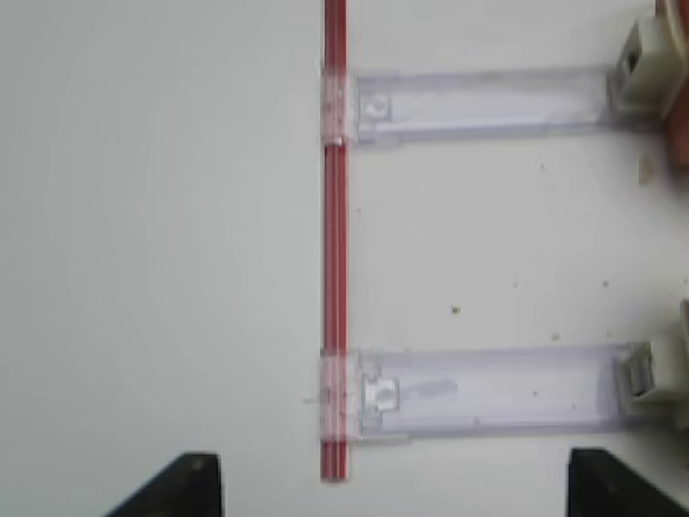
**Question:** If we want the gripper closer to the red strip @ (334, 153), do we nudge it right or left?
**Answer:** Left

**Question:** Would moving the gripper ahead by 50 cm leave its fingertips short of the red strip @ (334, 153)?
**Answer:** No

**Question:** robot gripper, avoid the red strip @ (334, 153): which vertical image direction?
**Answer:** Down

